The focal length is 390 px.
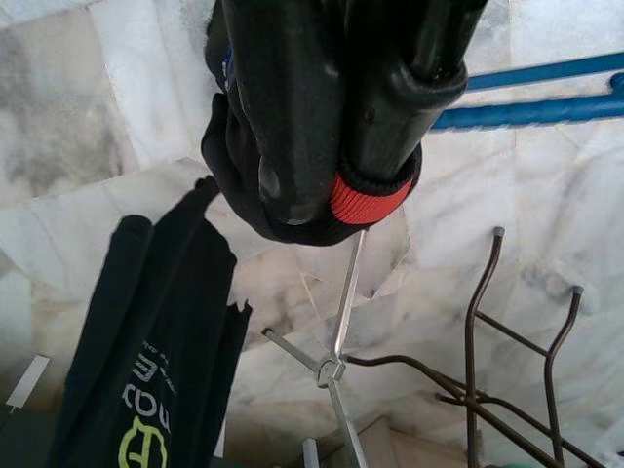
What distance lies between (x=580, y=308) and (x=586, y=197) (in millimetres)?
413

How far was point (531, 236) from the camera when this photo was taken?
3.360 feet

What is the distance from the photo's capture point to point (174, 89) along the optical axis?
0.740 metres

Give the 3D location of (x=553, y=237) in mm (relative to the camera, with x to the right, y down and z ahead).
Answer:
(648, -10, 1037)

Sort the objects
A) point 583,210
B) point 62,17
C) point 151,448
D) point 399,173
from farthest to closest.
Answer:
point 583,210
point 62,17
point 151,448
point 399,173

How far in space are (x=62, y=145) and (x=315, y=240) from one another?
2.824 feet

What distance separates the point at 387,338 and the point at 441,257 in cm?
31.0

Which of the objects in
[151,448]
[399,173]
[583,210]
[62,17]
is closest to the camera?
[399,173]

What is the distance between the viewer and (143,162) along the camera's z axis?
0.811 m

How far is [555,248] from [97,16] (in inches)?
46.28

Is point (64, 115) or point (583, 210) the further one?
point (583, 210)

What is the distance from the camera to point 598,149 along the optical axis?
35.93 inches

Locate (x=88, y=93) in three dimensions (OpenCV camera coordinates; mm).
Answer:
(-417, -278, 731)

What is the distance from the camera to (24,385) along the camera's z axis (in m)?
0.986

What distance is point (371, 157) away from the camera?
67mm

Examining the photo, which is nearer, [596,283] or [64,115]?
[64,115]

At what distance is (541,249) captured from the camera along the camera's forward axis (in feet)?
3.460

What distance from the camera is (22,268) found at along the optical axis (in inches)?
36.57

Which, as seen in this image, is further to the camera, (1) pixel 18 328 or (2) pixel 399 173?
(1) pixel 18 328

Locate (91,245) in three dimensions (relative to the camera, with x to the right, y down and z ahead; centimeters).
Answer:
(-51.1, 0.9, 90.9)

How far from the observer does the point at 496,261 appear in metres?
0.960

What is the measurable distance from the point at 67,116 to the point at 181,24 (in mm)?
286

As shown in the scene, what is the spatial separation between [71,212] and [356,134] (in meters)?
0.957
